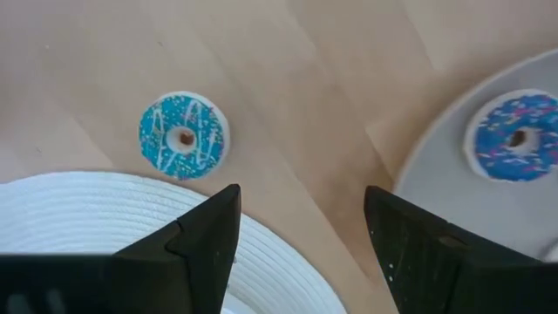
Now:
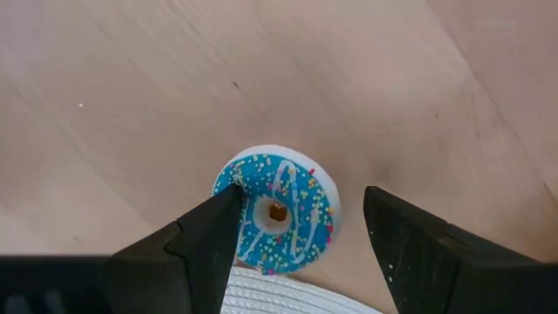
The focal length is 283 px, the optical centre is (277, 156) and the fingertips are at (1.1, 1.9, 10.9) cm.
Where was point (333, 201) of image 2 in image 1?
[224, 127]
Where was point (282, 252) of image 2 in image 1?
[191, 163]
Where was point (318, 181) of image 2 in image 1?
[215, 115]
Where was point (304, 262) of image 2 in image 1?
[206, 168]
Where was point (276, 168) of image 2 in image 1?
[188, 104]
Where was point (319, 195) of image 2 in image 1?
[215, 123]
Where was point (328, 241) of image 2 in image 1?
[221, 153]
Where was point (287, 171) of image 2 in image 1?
[195, 106]
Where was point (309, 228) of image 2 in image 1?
[208, 145]
